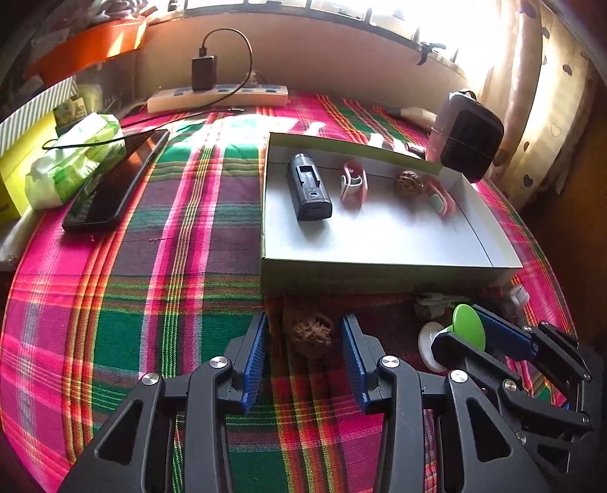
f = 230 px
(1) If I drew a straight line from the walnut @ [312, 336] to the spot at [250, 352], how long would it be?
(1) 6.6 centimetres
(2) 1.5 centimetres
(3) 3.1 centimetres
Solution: 3
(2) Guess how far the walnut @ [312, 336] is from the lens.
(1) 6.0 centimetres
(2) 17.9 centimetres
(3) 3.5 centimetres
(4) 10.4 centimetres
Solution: 4
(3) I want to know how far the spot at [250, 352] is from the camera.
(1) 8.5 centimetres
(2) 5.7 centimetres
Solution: 1
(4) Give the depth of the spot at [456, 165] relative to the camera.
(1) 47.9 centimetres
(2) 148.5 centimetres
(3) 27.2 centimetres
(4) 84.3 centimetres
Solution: 3
